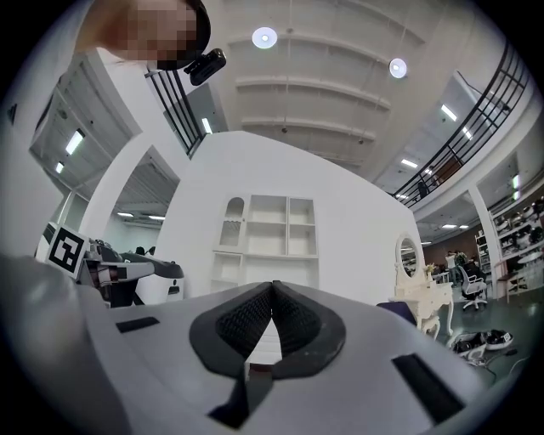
In this image, the depth of the spot at column 342, row 246 is roughly 1.3 m.
By my estimate, the spot at column 231, row 168 is 1.8 m from the camera.
The distance from the camera to the spot at column 358, row 119 comes out to 3.6 m.
The spot at column 211, row 142 lies at roughly 2.1 m from the camera.
